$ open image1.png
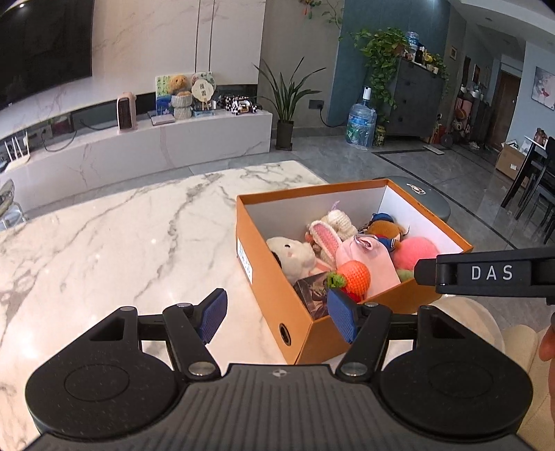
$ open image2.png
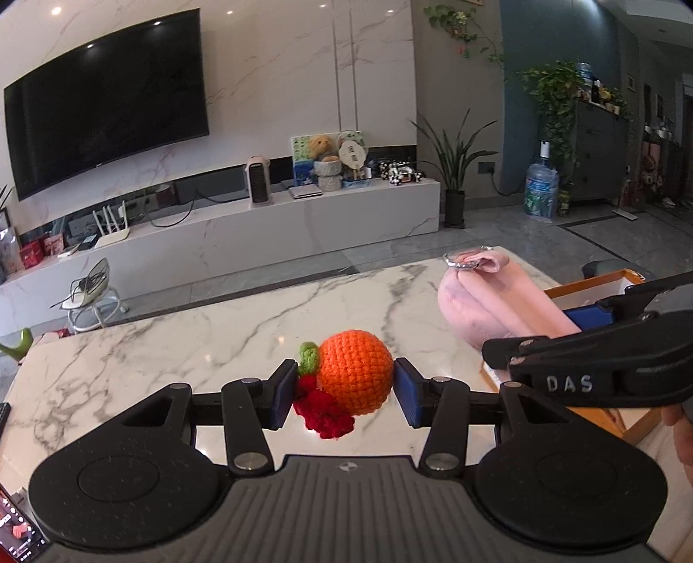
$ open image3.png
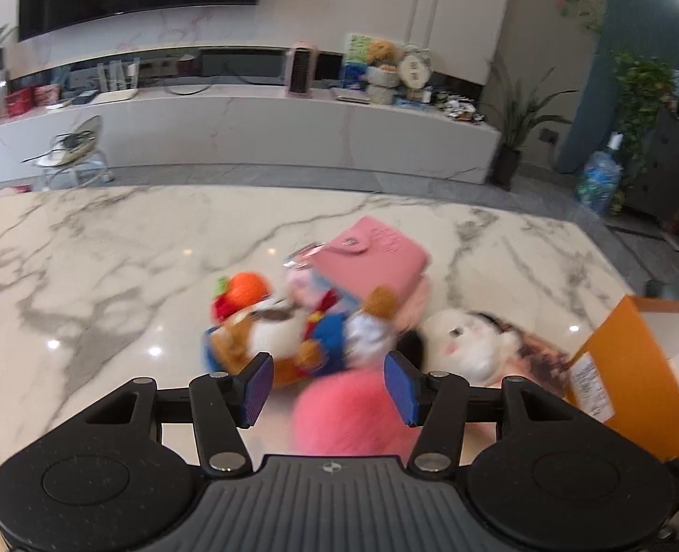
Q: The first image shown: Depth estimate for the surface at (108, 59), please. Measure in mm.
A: 1082
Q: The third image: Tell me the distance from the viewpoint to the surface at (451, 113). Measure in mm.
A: 1503
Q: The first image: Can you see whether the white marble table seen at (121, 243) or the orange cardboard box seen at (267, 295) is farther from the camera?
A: white marble table
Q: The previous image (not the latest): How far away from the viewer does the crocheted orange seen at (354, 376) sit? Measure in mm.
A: 132
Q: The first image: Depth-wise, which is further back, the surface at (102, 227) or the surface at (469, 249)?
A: surface at (102, 227)
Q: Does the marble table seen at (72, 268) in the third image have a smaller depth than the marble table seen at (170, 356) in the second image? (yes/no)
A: Yes
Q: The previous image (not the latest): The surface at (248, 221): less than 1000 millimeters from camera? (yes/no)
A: No
